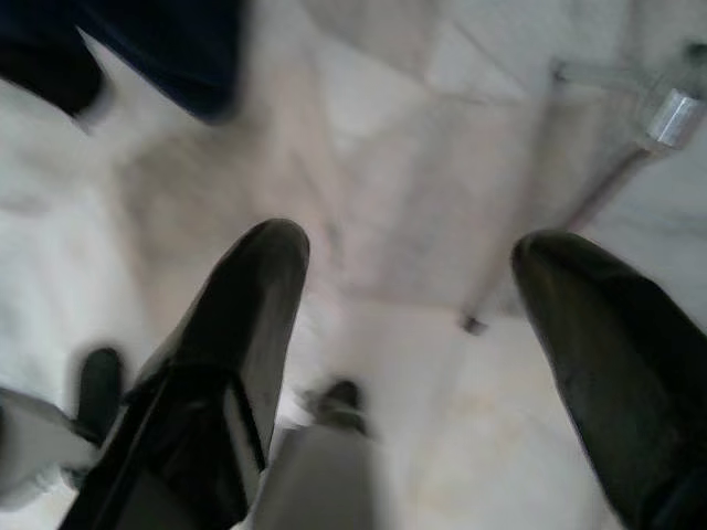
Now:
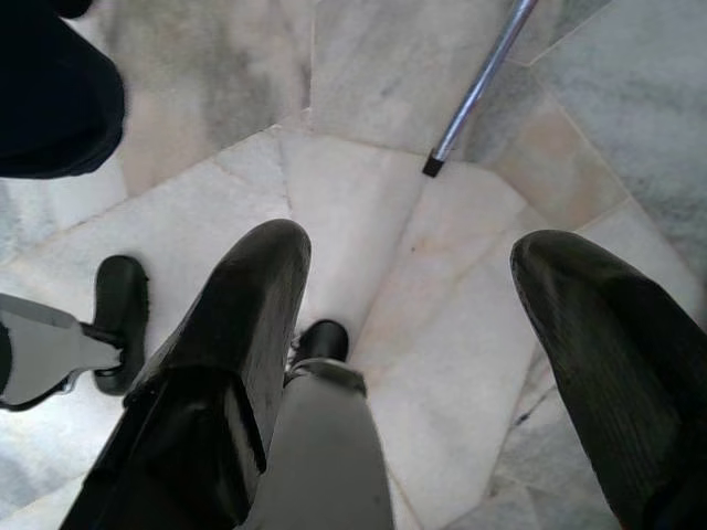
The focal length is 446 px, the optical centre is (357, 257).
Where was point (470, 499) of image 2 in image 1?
out of view
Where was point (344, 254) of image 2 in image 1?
[389, 419]
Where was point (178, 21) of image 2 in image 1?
[198, 189]
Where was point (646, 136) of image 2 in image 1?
[678, 275]
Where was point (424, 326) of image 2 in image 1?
[474, 482]
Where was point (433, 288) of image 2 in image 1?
[480, 444]
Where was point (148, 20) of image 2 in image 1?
[166, 189]
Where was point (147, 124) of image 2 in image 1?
[173, 301]
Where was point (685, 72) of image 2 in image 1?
out of view
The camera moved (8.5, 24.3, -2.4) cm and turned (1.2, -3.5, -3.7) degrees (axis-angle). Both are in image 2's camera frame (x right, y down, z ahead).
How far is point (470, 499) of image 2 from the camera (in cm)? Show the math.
Match in image 1: out of view, so can't triangulate
Estimated depth ≈ 62.3 cm
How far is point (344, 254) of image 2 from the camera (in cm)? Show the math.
Match in image 1: (389, 419)
Lens distortion: small
With the camera's turn undone = (389, 419) rotated by (-1.2, 3.5, 3.7) degrees = (406, 433)
Parallax in y = 433 - 254 = 179 px
Pixels from centre = 433 - 257 = 176 px
Depth = (focal length * move down - pixels from centre * move ahead) / parallax = (446 * 24.3 - 176 * (-2.4)) / 179 = (10837.8 - (-422.4)) / 179 = 11260.2 / 179 = 62.9 cm
